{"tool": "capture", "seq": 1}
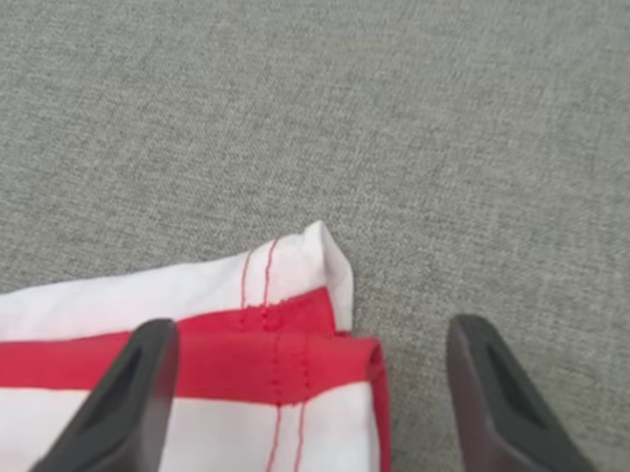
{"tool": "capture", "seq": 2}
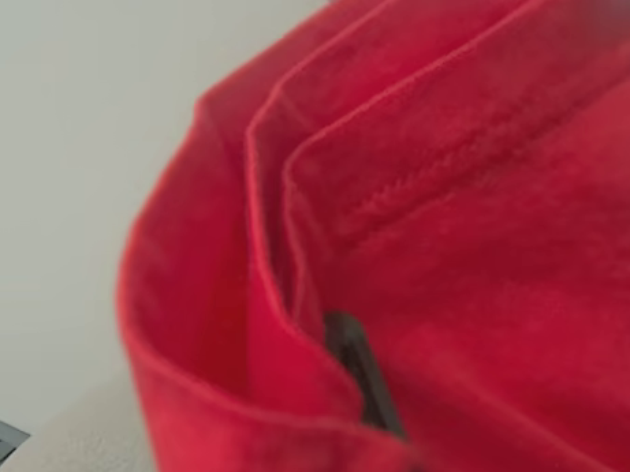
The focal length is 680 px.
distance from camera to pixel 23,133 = 65.9cm
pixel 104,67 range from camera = 59.8cm
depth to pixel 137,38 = 57.5cm
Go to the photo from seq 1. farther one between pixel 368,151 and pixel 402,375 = Pixel 368,151
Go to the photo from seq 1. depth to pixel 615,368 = 13.9cm
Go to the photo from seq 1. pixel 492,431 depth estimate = 8.4cm
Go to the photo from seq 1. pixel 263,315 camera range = 14.2cm
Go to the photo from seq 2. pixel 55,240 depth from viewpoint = 76.8cm
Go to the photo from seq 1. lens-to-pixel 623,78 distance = 17.6cm
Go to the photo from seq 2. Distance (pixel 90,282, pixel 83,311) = 6.2cm
